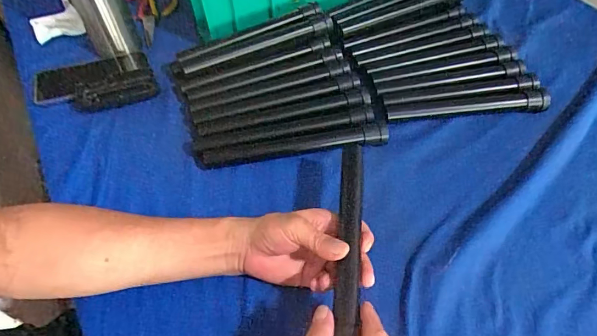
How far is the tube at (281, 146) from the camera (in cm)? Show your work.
Endpoints: (197, 159), (388, 131)
Real span ~ 26.4 cm
Apparent span = sqrt((388 - 197)**2 + (159 - 131)**2) = 193 px
Focal length ~ 410 px
Depth = focal length * real span / apparent span = 410 * 26.4 / 193 = 56.1 cm
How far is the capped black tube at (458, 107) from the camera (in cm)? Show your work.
Endpoints: (387, 114), (550, 99)
Real span ~ 24.9 cm
Apparent span = sqrt((550 - 387)**2 + (114 - 99)**2) = 164 px
Depth = focal length * real span / apparent span = 410 * 24.9 / 164 = 62.2 cm
